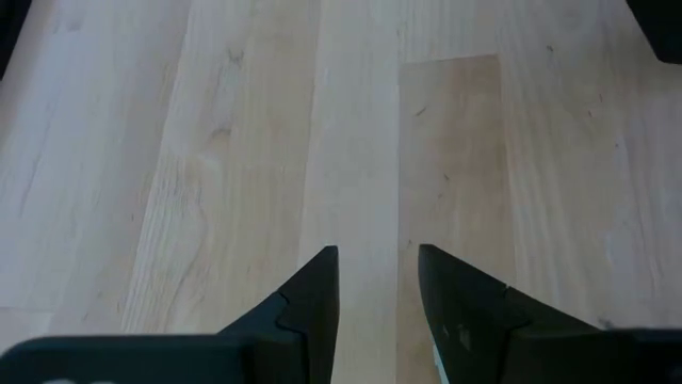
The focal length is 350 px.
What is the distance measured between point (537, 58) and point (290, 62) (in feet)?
0.43

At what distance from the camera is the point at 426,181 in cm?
16.3

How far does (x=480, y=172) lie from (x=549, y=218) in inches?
1.35

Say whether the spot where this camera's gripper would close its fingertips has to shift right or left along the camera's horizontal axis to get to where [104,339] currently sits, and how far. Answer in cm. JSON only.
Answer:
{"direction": "left", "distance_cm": 3.5}

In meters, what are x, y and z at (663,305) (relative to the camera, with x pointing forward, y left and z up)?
(0.128, -0.120, -0.041)

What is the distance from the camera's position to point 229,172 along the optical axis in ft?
0.63

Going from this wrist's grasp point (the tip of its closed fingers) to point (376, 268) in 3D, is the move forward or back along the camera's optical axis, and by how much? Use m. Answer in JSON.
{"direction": "forward", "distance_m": 0.048}

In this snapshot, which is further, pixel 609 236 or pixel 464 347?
pixel 609 236

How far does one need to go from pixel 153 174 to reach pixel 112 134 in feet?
0.16

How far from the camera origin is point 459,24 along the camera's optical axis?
7.22 inches

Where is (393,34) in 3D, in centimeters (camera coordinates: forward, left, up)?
(19.1, -2.8, 9.0)

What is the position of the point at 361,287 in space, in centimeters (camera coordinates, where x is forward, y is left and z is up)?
(15.7, -0.8, -4.2)

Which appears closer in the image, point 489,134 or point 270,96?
point 489,134

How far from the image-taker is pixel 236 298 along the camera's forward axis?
170 mm

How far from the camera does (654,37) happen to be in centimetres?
12.4

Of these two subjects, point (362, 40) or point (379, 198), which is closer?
point (379, 198)

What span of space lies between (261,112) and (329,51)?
0.05 metres

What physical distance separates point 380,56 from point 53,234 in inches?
8.82

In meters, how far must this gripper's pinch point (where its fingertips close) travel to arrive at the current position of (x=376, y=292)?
0.05

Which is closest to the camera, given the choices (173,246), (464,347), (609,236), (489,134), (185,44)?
(464,347)

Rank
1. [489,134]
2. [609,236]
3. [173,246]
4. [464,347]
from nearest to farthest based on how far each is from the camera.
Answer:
[464,347]
[609,236]
[489,134]
[173,246]

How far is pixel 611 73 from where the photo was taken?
0.16m

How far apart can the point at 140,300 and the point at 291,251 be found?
8.8 centimetres

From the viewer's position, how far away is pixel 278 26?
21.4 centimetres

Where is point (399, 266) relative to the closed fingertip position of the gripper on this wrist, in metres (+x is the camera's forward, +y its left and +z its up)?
(0.046, -0.015, -0.013)

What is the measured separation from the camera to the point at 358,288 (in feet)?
0.52

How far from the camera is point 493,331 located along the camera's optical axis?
0.06 metres
